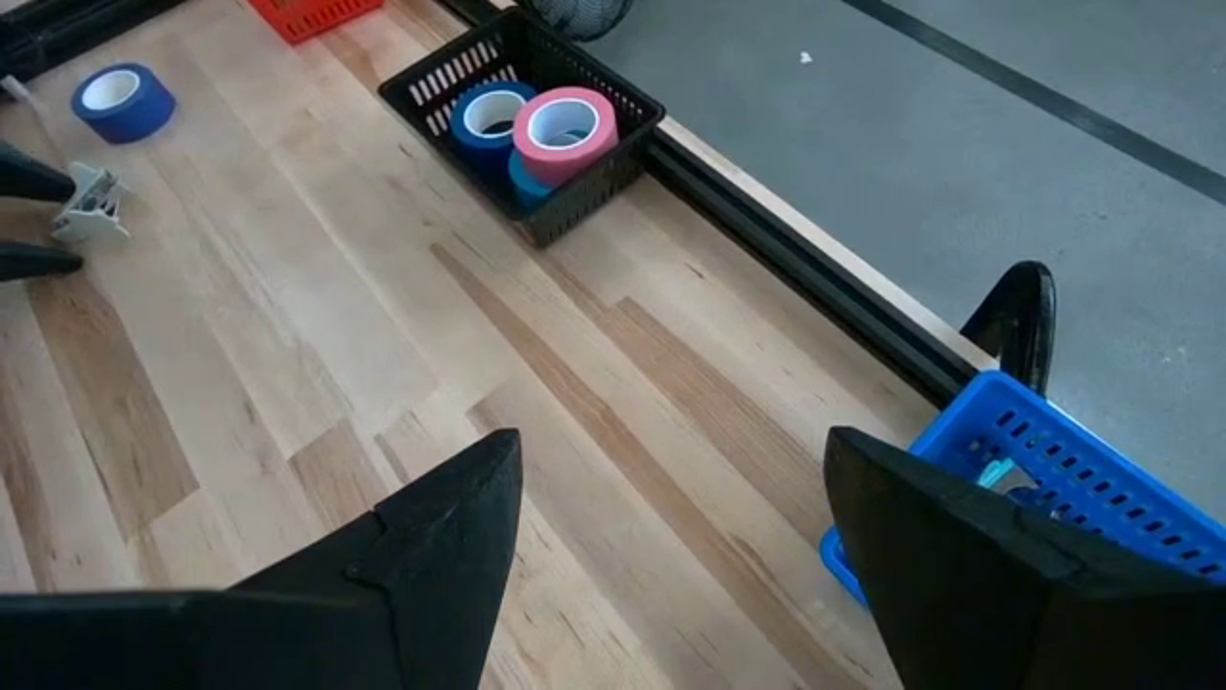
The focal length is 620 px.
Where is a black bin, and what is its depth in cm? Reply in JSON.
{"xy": [512, 48], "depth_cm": 42.9}
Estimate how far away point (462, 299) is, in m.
0.375
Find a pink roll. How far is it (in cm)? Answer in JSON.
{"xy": [567, 114], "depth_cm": 37.7}
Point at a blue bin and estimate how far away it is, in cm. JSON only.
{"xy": [998, 422], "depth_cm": 26.9}
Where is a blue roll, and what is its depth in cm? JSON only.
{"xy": [121, 98], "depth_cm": 47.7}
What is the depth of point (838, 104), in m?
1.588
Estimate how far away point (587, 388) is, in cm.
33.9
